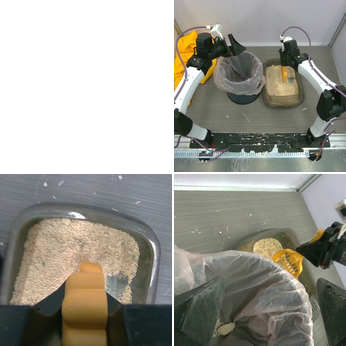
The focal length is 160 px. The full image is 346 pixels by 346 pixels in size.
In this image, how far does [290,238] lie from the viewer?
55.5 centimetres

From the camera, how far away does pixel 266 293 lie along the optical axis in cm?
27.4

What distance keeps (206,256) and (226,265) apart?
32 millimetres

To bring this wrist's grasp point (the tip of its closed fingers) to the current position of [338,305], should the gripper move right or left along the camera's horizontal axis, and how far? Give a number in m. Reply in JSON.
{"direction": "right", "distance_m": 0.040}

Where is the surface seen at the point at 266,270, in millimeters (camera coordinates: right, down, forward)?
(11, 16, 250)

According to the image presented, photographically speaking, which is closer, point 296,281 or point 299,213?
point 296,281

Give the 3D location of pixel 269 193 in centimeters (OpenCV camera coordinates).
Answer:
(4.5, -30.1, 70.3)

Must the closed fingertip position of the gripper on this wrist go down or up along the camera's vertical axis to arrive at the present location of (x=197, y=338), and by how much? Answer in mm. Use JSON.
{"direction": "down", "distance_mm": 31}

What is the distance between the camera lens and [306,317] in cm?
24.0

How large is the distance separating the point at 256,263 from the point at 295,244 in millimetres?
350

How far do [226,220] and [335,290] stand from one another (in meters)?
0.50

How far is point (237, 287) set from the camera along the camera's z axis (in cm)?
29.2

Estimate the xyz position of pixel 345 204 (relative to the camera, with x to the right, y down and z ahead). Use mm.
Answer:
(158, -103, 273)

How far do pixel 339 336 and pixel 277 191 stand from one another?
2.436ft

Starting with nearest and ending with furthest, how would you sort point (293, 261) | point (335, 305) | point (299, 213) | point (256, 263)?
point (335, 305) → point (256, 263) → point (293, 261) → point (299, 213)

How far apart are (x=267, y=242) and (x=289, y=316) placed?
36.1cm

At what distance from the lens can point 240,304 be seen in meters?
0.33

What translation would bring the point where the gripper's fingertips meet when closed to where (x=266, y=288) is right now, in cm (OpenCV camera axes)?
(0.1, 3.2, 12.2)

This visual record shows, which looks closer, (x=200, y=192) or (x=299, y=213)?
(x=200, y=192)

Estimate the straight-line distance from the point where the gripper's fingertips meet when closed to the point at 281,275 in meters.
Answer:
0.10

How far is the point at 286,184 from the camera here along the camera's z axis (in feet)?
2.50

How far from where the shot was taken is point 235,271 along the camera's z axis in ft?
0.82

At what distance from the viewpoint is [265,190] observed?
0.69 m

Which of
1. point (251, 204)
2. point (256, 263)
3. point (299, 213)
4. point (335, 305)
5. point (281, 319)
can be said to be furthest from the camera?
point (299, 213)

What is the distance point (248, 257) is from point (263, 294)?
0.279 feet

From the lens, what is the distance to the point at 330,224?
0.77m

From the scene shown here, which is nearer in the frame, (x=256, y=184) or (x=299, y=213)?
(x=256, y=184)
